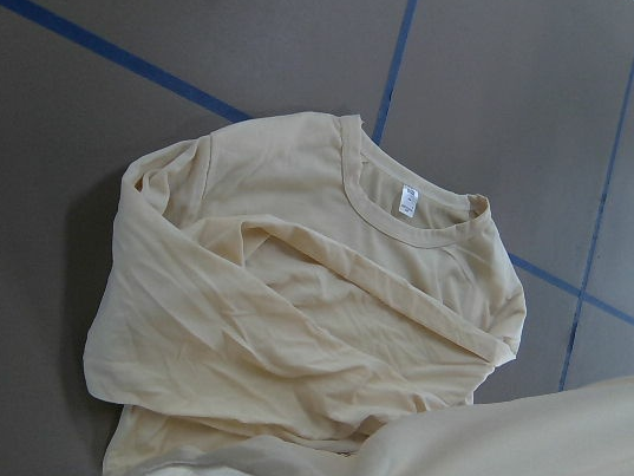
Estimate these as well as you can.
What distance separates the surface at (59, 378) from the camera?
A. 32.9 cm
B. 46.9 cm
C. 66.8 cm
A
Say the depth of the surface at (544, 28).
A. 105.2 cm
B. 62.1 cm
B
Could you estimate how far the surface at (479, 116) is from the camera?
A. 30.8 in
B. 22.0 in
B
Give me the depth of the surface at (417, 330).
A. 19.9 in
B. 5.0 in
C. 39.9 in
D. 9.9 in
A
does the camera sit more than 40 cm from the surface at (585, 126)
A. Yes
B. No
A
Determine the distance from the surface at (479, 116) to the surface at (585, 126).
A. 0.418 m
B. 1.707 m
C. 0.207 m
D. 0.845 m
C
